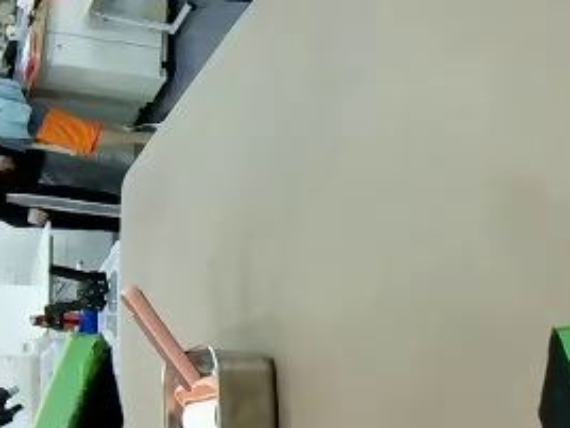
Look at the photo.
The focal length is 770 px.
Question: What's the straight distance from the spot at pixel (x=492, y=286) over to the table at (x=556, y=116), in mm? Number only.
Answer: 98

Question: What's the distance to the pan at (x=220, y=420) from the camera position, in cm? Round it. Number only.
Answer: 61

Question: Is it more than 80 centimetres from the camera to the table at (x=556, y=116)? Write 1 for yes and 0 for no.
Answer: 0

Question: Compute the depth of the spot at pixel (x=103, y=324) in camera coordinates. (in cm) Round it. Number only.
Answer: 237

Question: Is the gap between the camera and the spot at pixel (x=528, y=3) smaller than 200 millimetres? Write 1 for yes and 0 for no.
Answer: 0

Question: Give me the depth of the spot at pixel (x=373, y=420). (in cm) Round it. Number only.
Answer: 50

